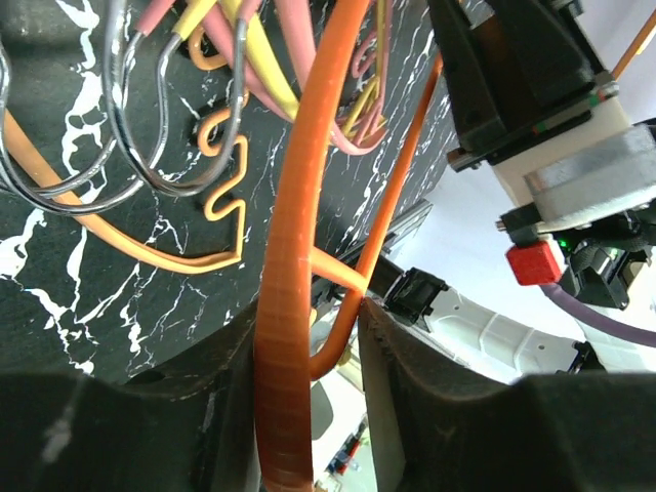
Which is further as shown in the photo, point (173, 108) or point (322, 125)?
point (173, 108)

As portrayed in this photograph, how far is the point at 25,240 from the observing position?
15.7 centimetres

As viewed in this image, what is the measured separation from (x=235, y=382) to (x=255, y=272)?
27.3cm

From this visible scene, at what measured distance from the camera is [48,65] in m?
0.13

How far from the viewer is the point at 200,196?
0.23m

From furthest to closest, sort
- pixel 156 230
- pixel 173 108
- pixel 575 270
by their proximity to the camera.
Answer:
pixel 575 270
pixel 156 230
pixel 173 108

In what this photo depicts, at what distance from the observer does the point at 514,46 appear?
185mm

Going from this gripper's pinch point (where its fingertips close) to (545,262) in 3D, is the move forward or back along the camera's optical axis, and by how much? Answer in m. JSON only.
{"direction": "forward", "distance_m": 0.022}

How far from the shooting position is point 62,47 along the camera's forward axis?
0.13m

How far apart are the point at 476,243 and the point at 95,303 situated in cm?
80.1

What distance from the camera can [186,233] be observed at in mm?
240

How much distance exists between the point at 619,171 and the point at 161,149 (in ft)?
0.61

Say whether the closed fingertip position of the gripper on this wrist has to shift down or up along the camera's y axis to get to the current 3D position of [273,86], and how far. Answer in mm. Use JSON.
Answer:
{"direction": "up", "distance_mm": 93}

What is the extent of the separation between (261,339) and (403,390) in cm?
3.7

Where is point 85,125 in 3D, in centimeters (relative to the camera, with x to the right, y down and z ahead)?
(-8.9, -4.6, 15.0)

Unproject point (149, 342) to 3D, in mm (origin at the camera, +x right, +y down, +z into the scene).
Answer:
(-119, 65, 277)

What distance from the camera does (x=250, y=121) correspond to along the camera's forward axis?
22.7 centimetres

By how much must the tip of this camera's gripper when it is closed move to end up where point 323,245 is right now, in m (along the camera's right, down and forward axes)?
(0.005, -0.023, 0.315)

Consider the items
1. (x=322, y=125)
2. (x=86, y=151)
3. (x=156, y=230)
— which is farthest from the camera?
(x=156, y=230)

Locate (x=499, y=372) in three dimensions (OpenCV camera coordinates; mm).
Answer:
(248, 171, 552)

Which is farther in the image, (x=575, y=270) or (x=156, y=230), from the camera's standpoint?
(x=575, y=270)

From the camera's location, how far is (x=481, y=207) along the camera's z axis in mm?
834

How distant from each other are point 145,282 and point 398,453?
7.91 inches

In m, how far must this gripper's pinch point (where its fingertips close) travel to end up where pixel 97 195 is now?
0.11

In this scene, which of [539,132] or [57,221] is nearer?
[57,221]

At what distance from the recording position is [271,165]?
273mm

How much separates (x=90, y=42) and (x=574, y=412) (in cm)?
16.4
